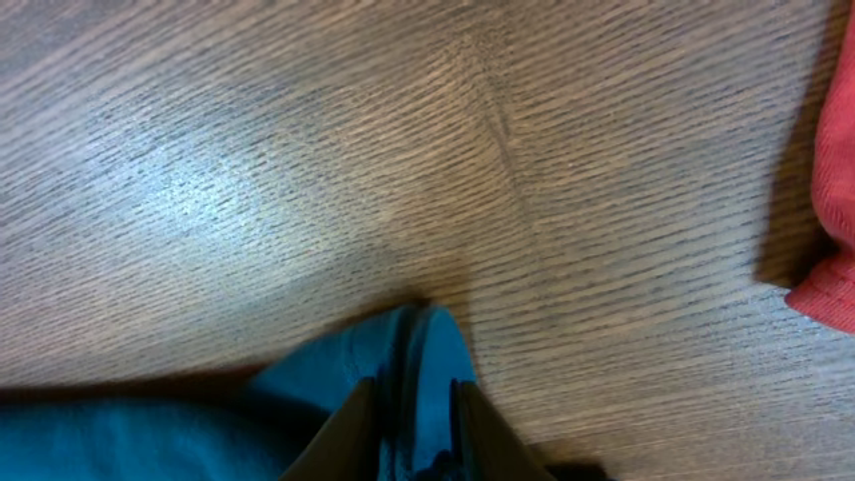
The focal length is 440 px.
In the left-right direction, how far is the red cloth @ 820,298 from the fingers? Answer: 10.5 cm right.
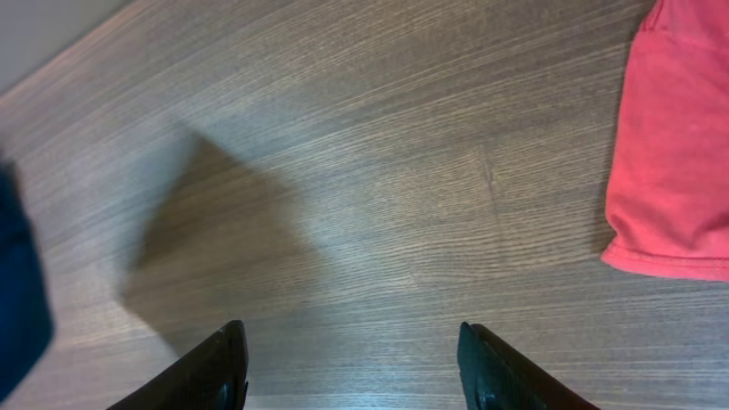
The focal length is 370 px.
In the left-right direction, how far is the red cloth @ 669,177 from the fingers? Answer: 20.1 cm right.
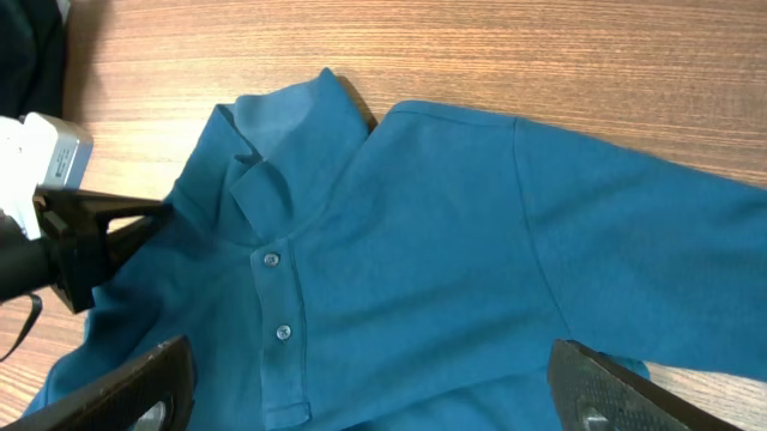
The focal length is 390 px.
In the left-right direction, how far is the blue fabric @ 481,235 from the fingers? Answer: 7.4 cm right.
